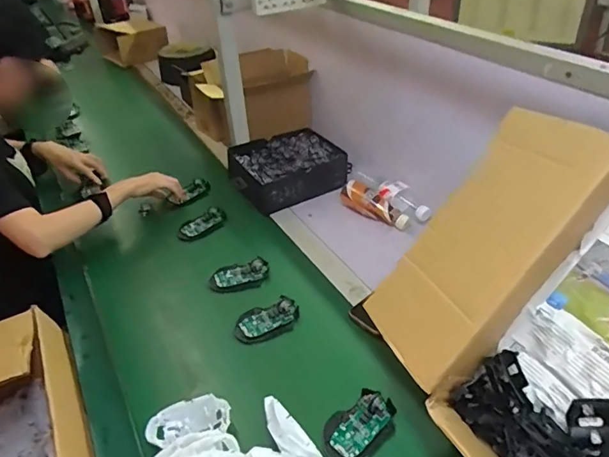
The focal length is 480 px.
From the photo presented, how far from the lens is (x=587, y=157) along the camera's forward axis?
0.50 meters

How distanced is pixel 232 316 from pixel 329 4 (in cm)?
69.2

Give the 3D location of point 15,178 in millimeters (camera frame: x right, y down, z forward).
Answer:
(-714, -123, 1182)

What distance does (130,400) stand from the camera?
29.88 inches

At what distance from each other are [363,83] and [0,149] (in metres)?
0.88

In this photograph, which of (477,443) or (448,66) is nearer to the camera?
(477,443)

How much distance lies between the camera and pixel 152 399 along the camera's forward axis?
2.499ft

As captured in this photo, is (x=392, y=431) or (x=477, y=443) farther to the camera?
(x=392, y=431)

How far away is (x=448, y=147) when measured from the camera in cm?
113.6

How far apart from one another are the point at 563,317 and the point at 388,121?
785 millimetres

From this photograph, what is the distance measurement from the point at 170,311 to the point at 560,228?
2.129ft

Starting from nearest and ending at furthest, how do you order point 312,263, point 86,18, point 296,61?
point 312,263 < point 296,61 < point 86,18

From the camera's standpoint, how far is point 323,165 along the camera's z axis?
3.576 feet

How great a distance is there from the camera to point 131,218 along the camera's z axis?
1099 millimetres

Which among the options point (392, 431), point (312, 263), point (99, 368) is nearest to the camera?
point (392, 431)

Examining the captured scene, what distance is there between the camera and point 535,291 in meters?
0.54

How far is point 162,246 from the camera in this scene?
101.2cm

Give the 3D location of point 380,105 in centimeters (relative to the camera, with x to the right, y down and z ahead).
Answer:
(19.4, -31.3, 121.9)

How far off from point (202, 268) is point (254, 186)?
0.745 ft

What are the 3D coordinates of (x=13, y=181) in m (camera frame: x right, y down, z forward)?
(-0.725, -0.118, 1.189)

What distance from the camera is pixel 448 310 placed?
561mm

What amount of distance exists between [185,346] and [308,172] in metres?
0.47

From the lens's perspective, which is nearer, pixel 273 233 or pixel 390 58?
pixel 273 233
